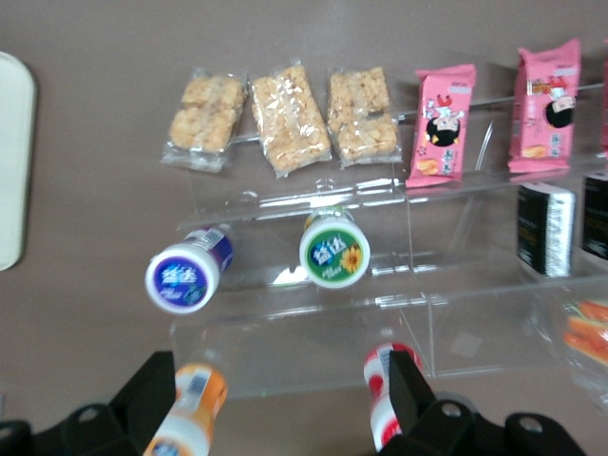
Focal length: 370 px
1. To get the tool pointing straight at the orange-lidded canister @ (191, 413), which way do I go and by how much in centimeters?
7.8 cm left and 9.9 cm down, roughly.
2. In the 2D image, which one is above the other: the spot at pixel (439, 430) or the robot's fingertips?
The robot's fingertips appear above the spot at pixel (439, 430) in the 2D image.
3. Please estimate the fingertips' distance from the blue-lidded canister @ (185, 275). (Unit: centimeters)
16.2 cm in a straight line.
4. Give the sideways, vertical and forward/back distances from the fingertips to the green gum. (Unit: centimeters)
Head 3.0 cm right, 1.9 cm up and 13.4 cm forward.
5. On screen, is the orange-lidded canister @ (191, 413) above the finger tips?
No.
